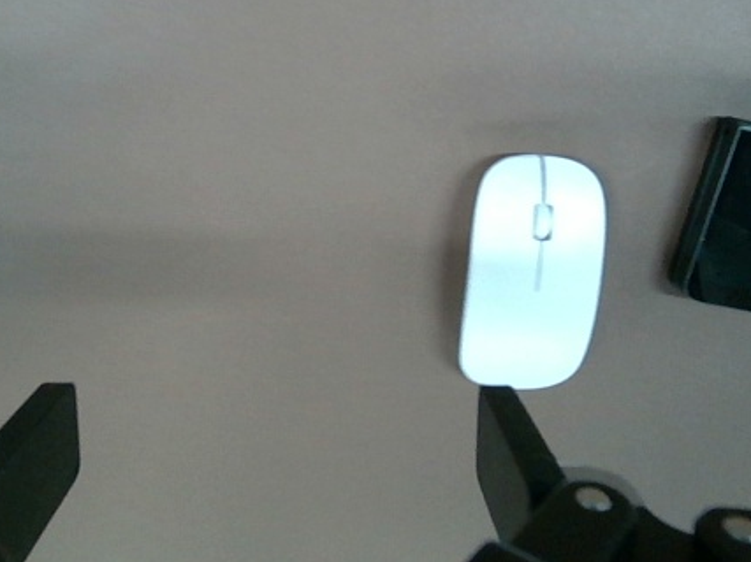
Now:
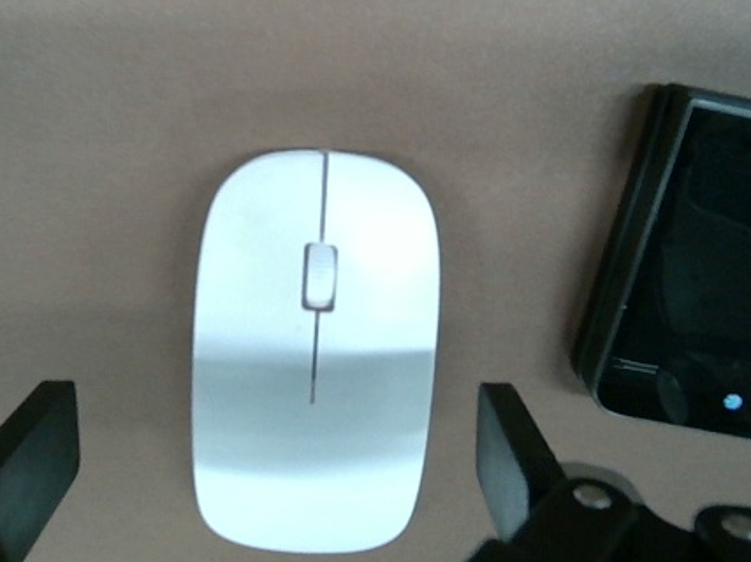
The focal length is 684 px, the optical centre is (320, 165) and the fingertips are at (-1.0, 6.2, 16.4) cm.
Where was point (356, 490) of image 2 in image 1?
[553, 342]
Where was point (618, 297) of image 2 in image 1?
[698, 235]
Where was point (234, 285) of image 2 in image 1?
[496, 224]
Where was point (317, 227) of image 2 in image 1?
[540, 196]
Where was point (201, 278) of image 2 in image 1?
[476, 219]
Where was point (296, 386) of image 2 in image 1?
[527, 280]
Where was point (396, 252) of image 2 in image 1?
[583, 209]
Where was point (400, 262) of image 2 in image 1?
[585, 214]
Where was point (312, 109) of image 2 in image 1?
[529, 131]
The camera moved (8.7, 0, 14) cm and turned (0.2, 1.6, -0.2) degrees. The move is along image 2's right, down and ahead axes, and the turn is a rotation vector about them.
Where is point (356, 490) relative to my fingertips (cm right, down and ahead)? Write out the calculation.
Same point in image 1: (553, 342)
Lens distortion: small
With the camera's turn undone = (553, 342) rotated by (-0.2, -1.6, 0.2) degrees = (531, 344)
Parallax in x = 531 − 356 = 175 px
Pixels from centre = 531 − 320 = 211 px
Depth = (focal length × move right − pixels from centre × move ahead) / parallax = (684 × 8.7 − 211 × 14) / 175 = (5950.8 − 2954) / 175 = 2996.8 / 175 = 17.1 cm
Right of the camera = (x − centre x) × depth / focal length = (356 − 320) × 17.1 / 684 = 0.9 cm
Down from the camera = (y − centre y) × depth / focal length = (490 − 165) × 17.1 / 684 = 8.1 cm
Offset = (right, down, depth) − fingertips = (0.9, 8.1, 17.1) − (-1.0, 6.2, 16.4) = (1.9, 1.9, 0.7) cm
Between the fingers? no
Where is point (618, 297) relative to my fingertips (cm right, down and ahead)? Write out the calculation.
Same point in image 1: (698, 235)
Lens distortion: small
With the camera's turn undone = (698, 235) rotated by (-0.2, -1.6, 0.2) degrees = (673, 238)
Parallax in y = 238 − 297 = -59 px
Pixels from centre = 238 − 165 = 73 px
Depth = (focal length × move down − pixels from centre × move ahead) / parallax = (684 × 0 − 73 × 14) / (-59) = (0 − 1022) / (-59) = -1022 / (-59) = 17.3 cm
Right of the camera = (x − centre x) × depth / focal length = (618 − 320) × 17.3 / 684 = 7.5 cm
Down from the camera = (y − centre y) × depth / focal length = (297 − 165) × 17.3 / 684 = 3.3 cm
Offset = (right, down, depth) − fingertips = (7.5, 3.3, 17.3) − (-1.0, 6.2, 16.4) = (8.5, -2.9, 0.9) cm
Between the fingers? no
